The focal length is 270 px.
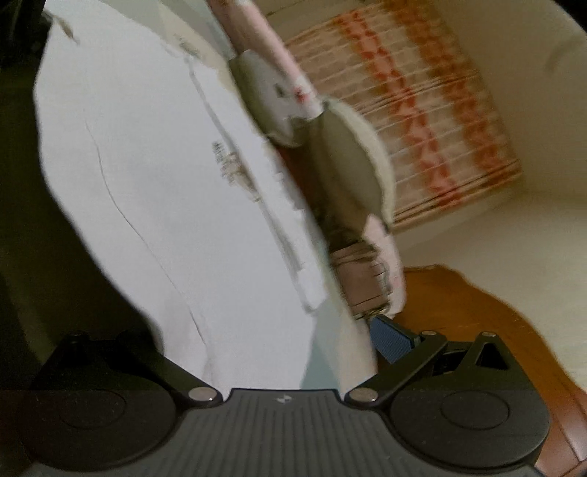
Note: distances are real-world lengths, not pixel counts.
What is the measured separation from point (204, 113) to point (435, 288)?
1426 mm

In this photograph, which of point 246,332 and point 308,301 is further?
point 308,301

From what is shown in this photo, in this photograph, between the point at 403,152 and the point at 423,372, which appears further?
the point at 403,152

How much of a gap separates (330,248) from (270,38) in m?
0.853

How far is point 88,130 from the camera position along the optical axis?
0.394 ft

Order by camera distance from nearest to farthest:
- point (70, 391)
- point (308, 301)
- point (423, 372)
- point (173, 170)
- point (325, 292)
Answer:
point (70, 391)
point (423, 372)
point (173, 170)
point (308, 301)
point (325, 292)

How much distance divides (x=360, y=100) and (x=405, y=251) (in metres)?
1.527

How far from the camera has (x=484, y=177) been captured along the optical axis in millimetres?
2152

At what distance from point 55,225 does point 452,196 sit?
283.8 centimetres

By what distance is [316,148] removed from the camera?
85.2cm

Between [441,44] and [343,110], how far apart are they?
2616 mm

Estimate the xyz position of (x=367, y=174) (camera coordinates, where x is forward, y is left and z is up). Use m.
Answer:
(0.737, -0.238, 0.224)

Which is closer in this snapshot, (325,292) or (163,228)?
(163,228)

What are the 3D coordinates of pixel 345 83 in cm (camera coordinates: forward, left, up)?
(221.8, -58.0, 161.3)

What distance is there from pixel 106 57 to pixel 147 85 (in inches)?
2.19

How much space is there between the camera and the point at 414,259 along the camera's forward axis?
225.9 centimetres

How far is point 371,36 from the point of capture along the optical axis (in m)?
2.030

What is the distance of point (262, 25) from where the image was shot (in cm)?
83.9

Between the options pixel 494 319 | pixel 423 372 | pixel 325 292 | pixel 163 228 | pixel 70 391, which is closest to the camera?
pixel 70 391

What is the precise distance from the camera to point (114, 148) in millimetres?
141

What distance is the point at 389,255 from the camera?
38.96 inches

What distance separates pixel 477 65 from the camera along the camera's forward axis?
179.4 centimetres

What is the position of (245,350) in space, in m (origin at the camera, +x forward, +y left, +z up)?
(0.198, 0.029, -0.074)
